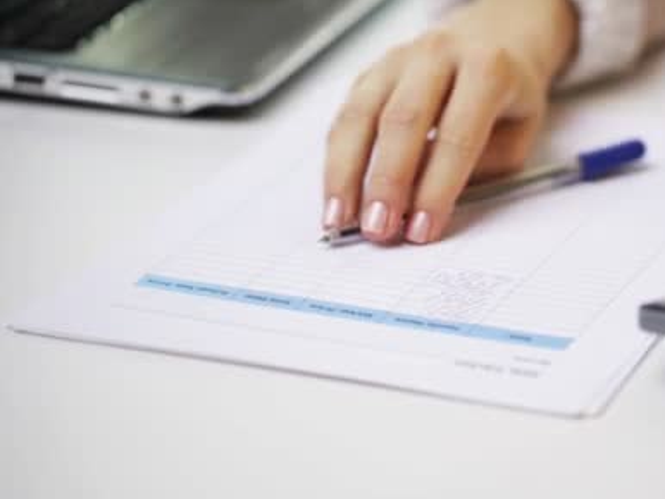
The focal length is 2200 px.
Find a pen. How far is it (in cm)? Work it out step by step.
Pixel: (538, 174)
Opposite edges: (321, 240), (645, 147)
Span in the image = sqrt((645 - 321)**2 + (240 - 147)**2) = 337 px
Actual span ~ 14.3 cm
Distance from the camera = focal length * actual span / span in the image = 2200 * 14.3 / 337 = 93.4 cm
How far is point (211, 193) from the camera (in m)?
0.937
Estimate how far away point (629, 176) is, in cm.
93.7
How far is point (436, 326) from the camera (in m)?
0.807
